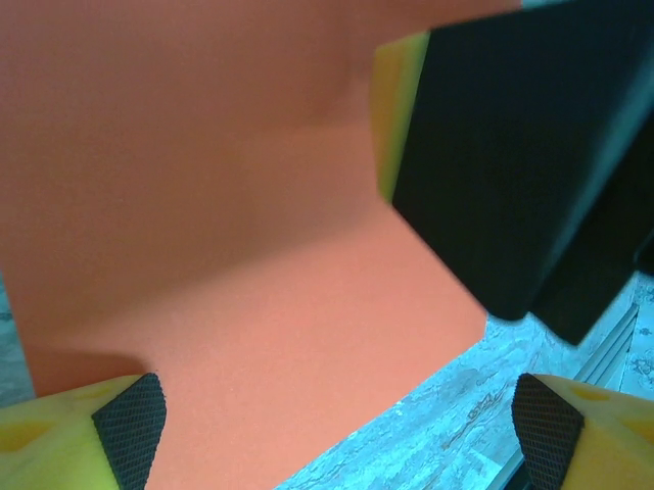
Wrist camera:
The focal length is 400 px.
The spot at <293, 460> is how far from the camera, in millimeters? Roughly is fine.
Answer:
~135 mm
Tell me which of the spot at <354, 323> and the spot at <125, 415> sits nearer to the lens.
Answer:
The spot at <125, 415>
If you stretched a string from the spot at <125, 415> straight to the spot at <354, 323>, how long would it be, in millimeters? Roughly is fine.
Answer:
~79 mm
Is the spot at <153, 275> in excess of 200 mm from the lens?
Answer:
No
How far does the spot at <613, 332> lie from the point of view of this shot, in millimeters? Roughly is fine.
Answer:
~481 mm
